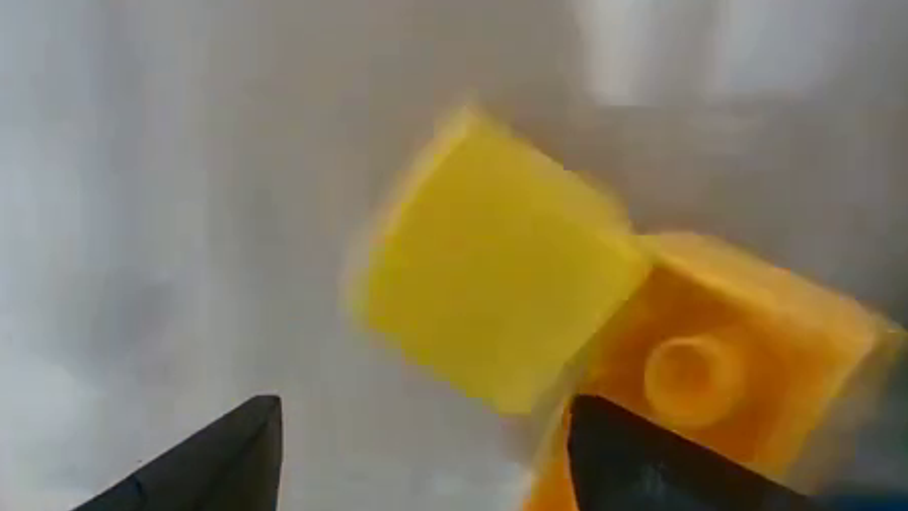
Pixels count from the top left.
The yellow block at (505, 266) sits 0.031 m from the gripper's fingertips.
